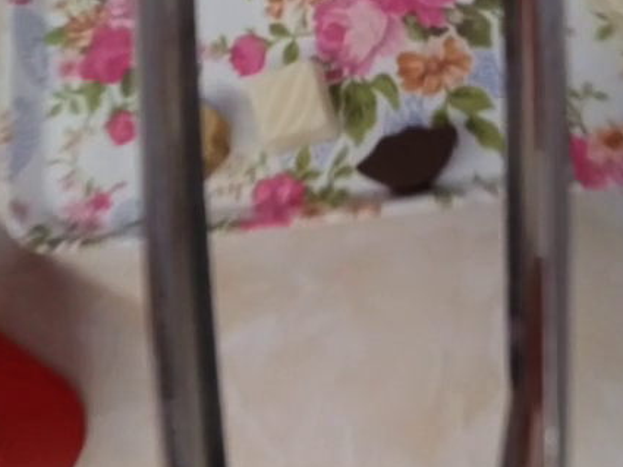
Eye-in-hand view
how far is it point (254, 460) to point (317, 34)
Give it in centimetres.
14.8
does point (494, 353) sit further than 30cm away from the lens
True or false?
false
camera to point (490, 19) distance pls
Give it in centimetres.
24.4
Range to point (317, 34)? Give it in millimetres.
257
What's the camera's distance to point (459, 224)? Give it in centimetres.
24.1
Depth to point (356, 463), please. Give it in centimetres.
23.8
